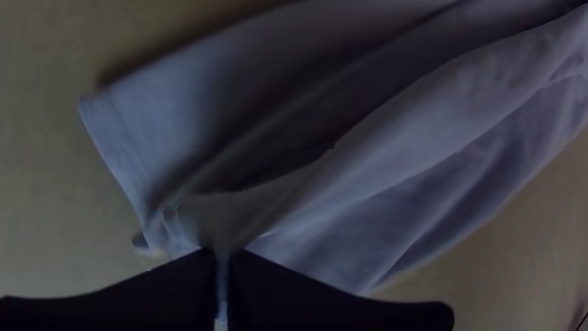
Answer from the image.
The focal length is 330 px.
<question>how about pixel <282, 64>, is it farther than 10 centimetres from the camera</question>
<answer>Yes.</answer>
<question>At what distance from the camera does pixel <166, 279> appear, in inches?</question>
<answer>2.5 inches.</answer>
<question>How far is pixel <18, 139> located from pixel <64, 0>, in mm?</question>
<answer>96 millimetres.</answer>
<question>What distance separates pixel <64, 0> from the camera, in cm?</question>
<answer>15.2 centimetres.</answer>
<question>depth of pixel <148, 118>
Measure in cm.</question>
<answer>16.6 centimetres.</answer>
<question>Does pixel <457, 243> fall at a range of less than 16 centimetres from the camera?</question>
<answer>No.</answer>
